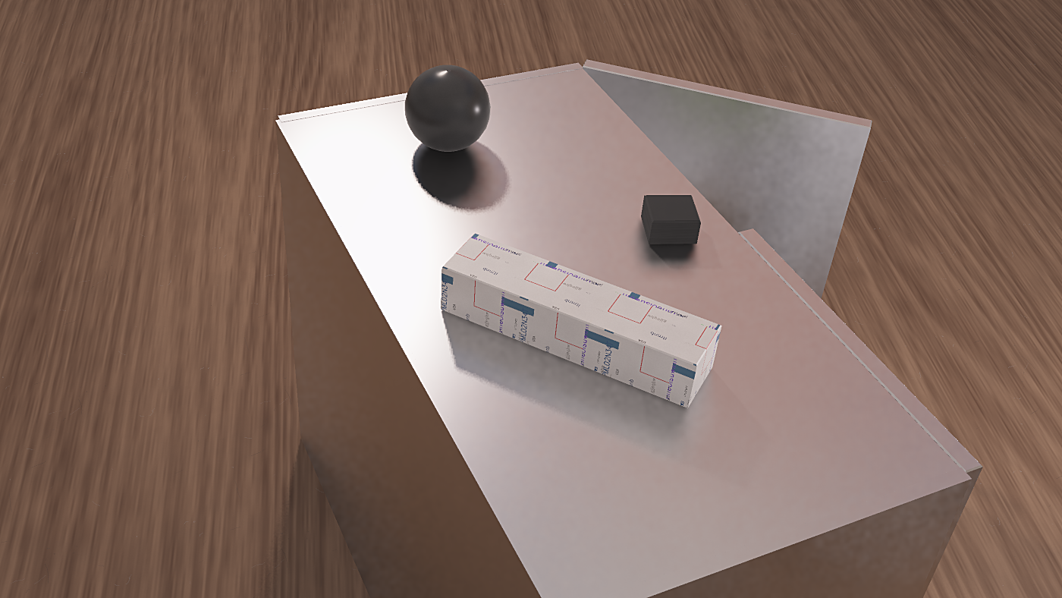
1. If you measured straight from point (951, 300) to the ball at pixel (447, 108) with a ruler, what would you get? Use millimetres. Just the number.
799
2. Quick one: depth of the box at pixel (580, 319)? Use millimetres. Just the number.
758
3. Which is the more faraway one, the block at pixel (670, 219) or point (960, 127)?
point (960, 127)
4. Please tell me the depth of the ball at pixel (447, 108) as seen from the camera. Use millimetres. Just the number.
911
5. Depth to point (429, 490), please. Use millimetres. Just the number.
802
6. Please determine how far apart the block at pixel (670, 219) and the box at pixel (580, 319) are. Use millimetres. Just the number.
150
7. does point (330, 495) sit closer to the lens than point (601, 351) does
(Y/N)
N
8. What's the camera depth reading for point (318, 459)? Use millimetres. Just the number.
1154
